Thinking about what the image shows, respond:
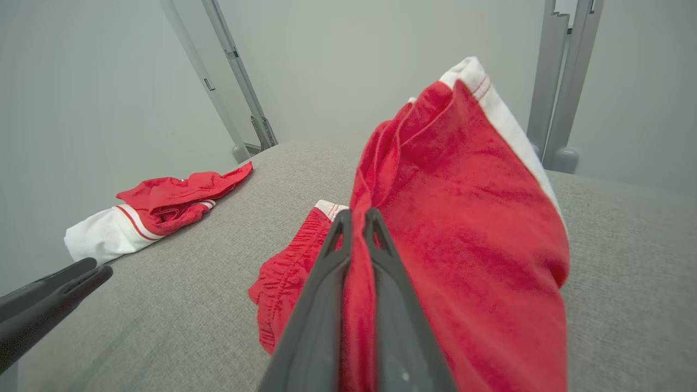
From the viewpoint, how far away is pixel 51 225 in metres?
0.61

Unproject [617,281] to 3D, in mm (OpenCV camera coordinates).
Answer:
(174, 56, 167)

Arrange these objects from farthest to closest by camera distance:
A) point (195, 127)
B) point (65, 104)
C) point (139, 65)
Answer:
point (195, 127), point (139, 65), point (65, 104)

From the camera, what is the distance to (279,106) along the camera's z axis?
1038mm

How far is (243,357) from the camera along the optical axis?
0.19 meters

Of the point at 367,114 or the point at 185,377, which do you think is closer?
the point at 185,377

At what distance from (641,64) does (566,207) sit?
1.123 ft

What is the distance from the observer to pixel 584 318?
15.5 cm

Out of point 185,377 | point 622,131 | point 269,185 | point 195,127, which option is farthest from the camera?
point 195,127

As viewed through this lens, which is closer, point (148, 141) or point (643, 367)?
point (643, 367)

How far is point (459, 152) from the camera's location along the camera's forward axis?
0.497ft

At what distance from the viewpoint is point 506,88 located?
51.0 centimetres

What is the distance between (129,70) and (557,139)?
0.97m

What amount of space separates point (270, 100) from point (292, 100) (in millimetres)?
132

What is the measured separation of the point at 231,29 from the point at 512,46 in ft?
2.99

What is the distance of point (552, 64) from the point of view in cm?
44.1

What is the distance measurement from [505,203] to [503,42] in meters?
0.46

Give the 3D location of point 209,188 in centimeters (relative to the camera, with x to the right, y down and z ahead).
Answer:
(-19.5, -1.0, 37.6)

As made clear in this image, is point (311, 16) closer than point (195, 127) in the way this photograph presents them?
Yes

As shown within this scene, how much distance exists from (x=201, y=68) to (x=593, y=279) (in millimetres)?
928

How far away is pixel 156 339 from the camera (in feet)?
0.73

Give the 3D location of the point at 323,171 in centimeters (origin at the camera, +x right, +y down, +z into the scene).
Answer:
(-3.4, -3.4, 37.7)

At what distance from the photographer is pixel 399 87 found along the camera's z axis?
2.160 feet
